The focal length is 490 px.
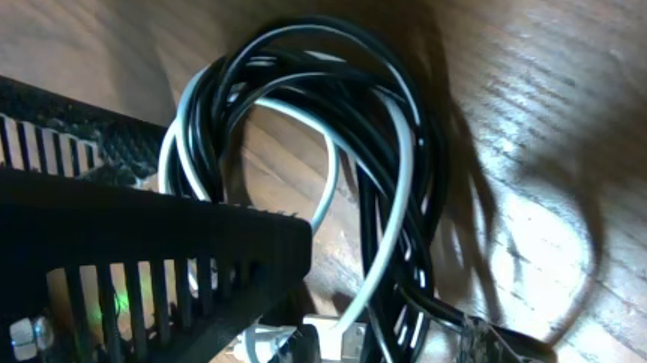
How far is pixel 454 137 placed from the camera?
0.403 feet

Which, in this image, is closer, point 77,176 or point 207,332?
point 207,332

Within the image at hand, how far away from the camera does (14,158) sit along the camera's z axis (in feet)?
0.569

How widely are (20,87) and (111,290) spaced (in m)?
0.109

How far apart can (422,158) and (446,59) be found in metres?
0.025

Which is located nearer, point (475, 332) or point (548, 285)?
point (475, 332)

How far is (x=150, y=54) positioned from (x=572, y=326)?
0.169m

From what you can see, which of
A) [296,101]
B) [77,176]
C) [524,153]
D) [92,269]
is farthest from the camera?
[77,176]

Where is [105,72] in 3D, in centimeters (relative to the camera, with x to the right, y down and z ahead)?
(-8.8, -4.4, 21.2)

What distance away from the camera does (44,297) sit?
0.248ft

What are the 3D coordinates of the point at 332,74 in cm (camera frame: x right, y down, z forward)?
(0.3, -2.8, 12.9)

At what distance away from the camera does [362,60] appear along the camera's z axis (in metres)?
0.132

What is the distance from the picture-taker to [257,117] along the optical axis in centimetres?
16.5

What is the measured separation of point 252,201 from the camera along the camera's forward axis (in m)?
0.179

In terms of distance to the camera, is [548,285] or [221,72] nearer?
[548,285]

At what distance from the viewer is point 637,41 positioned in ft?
0.300

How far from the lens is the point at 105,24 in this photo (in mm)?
201

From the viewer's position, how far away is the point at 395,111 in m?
0.120

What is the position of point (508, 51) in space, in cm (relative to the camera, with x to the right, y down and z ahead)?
(4.2, -3.0, 10.8)

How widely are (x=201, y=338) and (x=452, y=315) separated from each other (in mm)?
58

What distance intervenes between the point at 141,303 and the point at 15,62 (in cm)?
21.7

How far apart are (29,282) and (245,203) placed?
4.35 inches

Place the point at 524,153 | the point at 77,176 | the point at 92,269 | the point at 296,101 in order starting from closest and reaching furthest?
the point at 92,269, the point at 524,153, the point at 296,101, the point at 77,176
